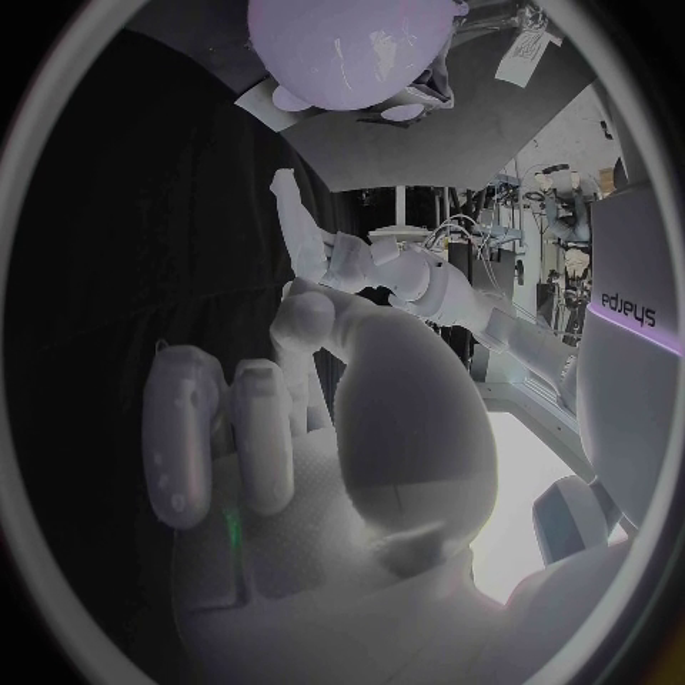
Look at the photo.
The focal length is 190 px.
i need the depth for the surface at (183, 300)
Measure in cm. 44.1
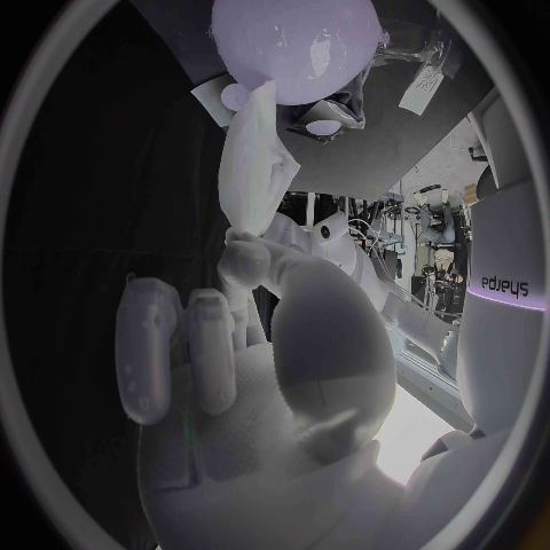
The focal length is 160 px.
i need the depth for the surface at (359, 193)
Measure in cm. 58.4
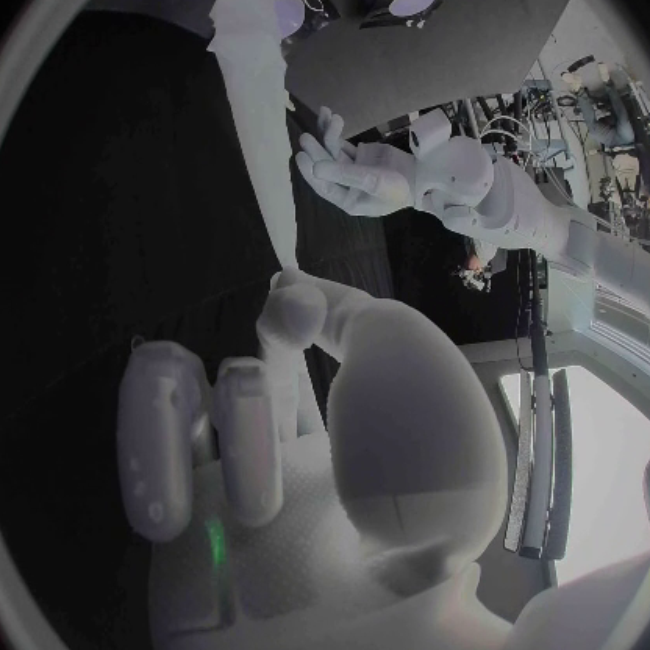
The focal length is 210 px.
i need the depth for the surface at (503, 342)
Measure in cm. 212.5
